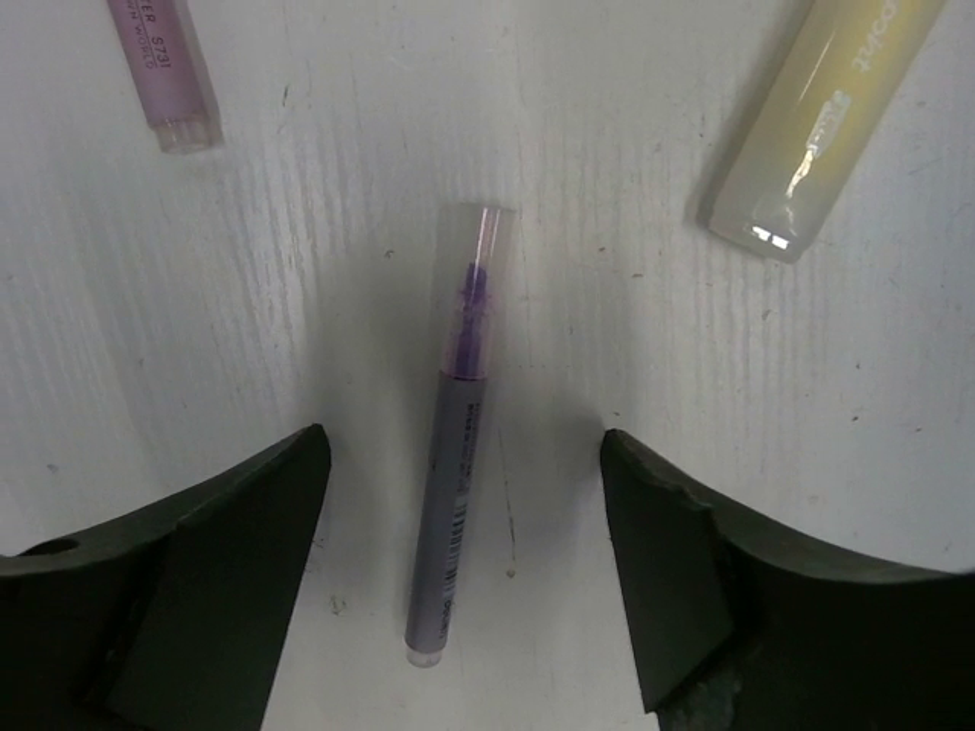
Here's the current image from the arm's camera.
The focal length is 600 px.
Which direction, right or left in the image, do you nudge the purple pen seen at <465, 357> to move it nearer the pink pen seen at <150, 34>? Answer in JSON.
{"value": "left"}
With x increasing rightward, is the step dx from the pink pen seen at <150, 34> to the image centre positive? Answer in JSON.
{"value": "yes"}
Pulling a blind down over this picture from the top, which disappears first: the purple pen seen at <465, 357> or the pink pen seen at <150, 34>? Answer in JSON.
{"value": "the pink pen"}
